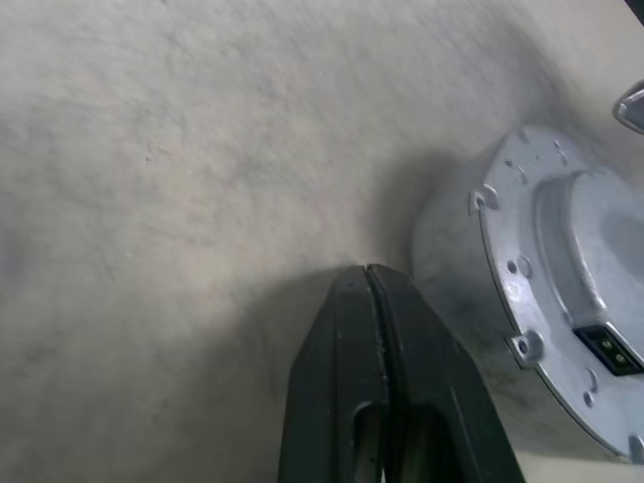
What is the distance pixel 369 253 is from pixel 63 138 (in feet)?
0.267

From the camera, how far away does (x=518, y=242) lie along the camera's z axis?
95mm

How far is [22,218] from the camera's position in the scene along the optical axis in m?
0.078

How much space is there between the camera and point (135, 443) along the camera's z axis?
7.4cm

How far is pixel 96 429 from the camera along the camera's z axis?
0.238ft

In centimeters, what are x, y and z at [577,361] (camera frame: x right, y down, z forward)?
(5.7, 2.6, 8.8)

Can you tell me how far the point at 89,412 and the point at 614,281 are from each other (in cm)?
12.3

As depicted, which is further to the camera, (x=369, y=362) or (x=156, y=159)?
(x=156, y=159)

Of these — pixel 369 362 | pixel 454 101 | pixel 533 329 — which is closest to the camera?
pixel 369 362

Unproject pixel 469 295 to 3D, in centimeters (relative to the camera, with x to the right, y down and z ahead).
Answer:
(3.4, 1.2, 9.2)

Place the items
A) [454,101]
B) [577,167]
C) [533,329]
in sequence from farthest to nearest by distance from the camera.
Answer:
[454,101]
[577,167]
[533,329]

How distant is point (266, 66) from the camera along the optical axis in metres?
0.123

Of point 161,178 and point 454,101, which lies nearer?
point 161,178

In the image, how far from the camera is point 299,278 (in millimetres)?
101

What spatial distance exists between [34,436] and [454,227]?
0.096 metres

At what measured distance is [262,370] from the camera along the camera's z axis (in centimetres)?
8.9

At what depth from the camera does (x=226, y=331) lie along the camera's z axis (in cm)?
8.8

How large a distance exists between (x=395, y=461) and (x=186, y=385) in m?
0.044

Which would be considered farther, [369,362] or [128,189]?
[128,189]

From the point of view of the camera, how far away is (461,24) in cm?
19.6

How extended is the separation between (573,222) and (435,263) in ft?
0.115

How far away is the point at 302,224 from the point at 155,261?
3.9cm

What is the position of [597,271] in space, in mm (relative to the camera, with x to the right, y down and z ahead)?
(68, 7, 97)
